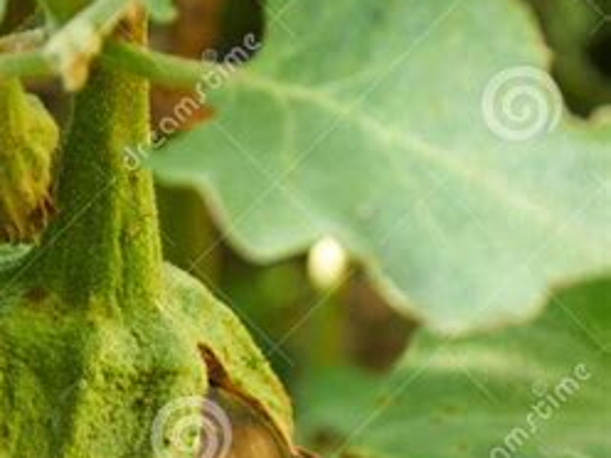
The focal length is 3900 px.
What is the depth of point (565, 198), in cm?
59.8
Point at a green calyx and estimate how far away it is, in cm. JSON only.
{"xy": [102, 355], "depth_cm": 69.2}
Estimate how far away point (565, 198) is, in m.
0.598
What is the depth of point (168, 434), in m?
0.698
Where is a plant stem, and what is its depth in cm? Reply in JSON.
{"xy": [104, 198], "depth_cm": 69.8}
